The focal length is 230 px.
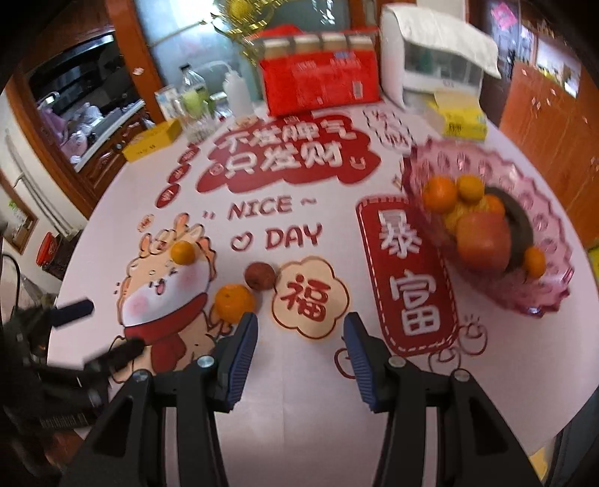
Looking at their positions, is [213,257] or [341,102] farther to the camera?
[341,102]

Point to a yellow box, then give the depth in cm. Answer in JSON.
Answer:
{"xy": [151, 140], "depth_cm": 47.2}

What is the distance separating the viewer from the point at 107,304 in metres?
0.26

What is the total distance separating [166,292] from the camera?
0.842ft

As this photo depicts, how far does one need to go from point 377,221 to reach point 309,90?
14.24 inches

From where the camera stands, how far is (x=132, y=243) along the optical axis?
1.034 feet

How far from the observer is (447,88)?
332 millimetres

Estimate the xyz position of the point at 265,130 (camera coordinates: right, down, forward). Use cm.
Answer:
(-7.4, -27.2, 43.3)

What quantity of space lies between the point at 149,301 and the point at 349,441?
28.6cm

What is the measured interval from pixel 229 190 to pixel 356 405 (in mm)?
334

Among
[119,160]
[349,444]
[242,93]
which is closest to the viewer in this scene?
[349,444]

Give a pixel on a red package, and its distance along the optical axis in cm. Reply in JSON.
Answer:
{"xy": [318, 82], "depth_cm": 39.6}

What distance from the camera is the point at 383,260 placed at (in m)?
0.24

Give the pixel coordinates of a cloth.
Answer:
[441, 32]

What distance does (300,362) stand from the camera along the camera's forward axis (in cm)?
19.9

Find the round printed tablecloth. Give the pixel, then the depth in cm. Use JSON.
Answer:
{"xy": [299, 374], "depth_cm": 19.3}

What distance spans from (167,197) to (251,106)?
1.125ft

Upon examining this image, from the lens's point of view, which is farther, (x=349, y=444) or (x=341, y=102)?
(x=341, y=102)

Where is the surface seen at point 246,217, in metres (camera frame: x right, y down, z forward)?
(-0.074, -0.055, 0.302)

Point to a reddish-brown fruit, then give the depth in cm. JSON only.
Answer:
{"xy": [261, 276], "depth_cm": 22.7}

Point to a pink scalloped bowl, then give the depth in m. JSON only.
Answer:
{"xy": [423, 165], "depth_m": 0.245}

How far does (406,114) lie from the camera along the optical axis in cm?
42.5

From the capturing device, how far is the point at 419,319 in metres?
0.20
